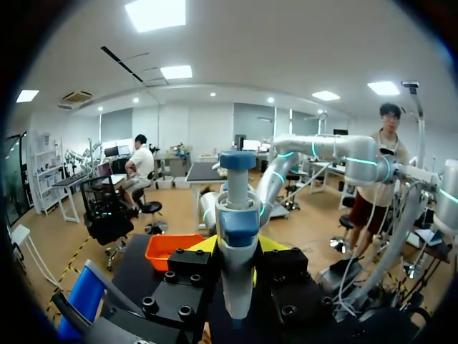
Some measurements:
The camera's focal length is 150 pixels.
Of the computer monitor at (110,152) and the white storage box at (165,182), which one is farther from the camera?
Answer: the computer monitor
